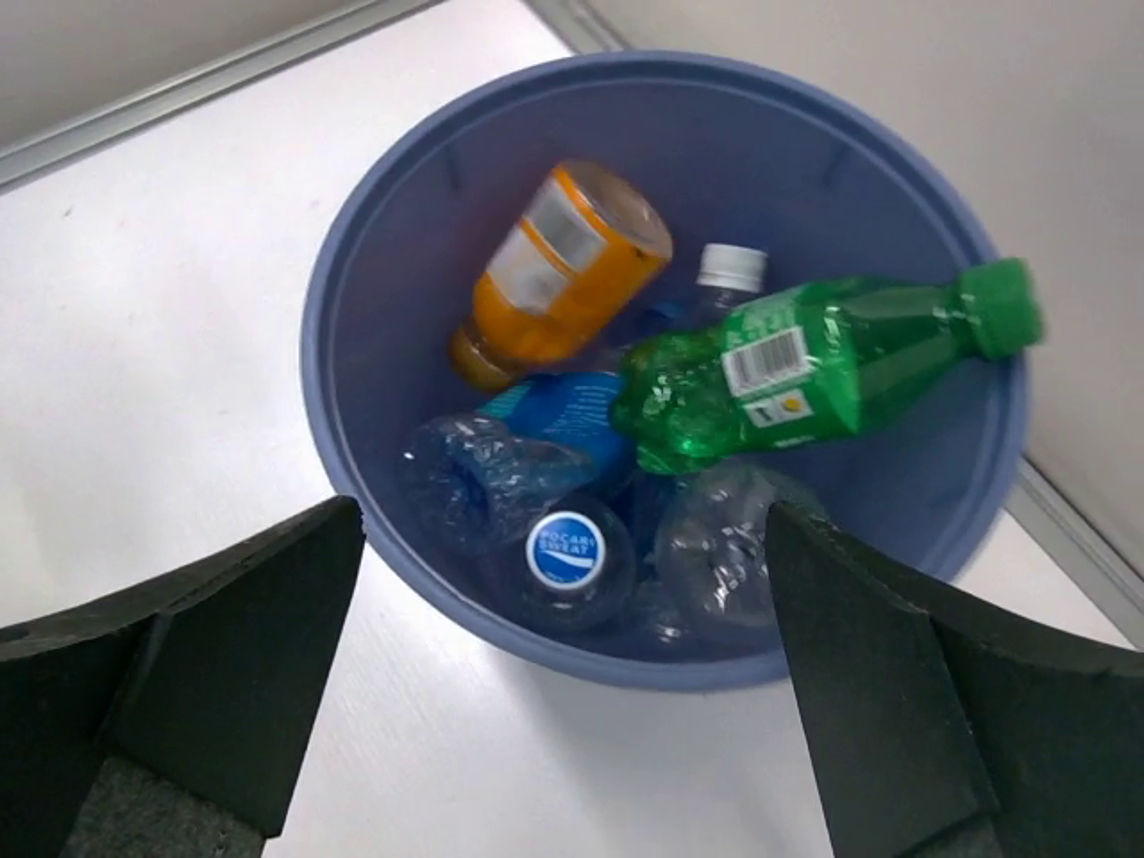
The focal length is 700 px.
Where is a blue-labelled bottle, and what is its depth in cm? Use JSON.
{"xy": [574, 403], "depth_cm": 31.9}
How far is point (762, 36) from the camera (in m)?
0.54
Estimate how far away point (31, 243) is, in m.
0.56
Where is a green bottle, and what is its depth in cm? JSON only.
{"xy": [823, 356], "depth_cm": 23.1}
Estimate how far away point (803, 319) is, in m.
0.24
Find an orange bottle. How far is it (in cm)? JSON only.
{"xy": [565, 269], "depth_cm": 29.2}
